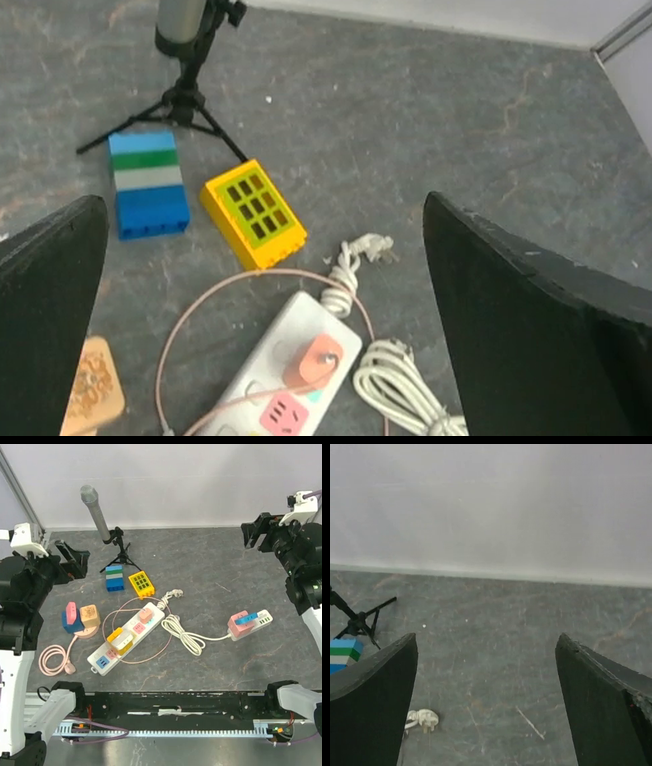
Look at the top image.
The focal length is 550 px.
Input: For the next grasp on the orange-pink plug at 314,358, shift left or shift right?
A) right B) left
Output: A
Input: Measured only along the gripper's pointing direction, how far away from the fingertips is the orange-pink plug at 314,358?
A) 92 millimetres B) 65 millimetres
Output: B
